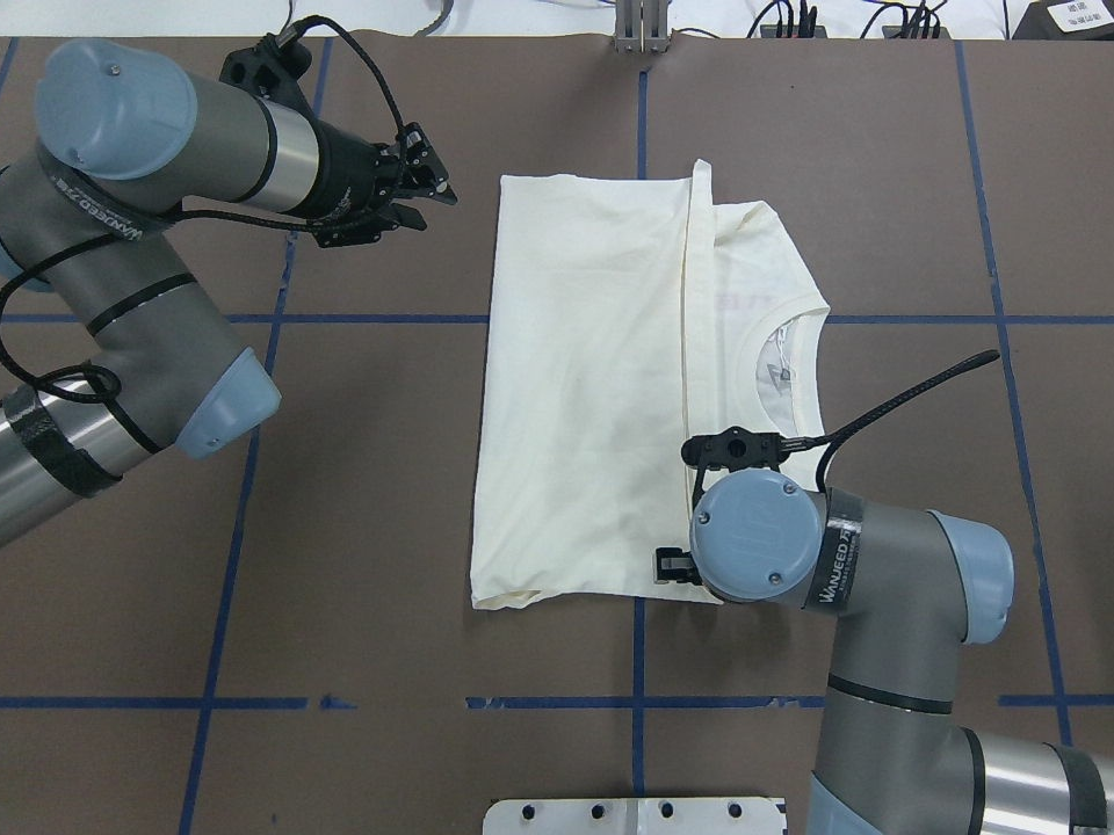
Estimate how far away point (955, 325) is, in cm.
90.0
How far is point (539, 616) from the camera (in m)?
0.788
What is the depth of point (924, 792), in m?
0.463
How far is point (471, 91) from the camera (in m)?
1.016
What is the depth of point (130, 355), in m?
0.528
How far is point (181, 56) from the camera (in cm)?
102.5
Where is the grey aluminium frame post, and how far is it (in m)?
(641, 26), 0.991 m
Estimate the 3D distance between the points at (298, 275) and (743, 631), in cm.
62.3
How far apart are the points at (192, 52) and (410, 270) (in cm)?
43.9
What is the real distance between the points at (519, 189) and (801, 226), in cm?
33.0
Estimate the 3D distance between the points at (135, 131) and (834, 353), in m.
0.658
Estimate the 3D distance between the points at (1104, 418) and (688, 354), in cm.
44.7
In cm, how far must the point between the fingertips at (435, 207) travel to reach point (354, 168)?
15.6
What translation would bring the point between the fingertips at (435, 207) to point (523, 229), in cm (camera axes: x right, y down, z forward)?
5.6, -1.6, 16.0
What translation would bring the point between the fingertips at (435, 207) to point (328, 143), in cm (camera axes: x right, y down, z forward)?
-3.0, -0.2, -17.1
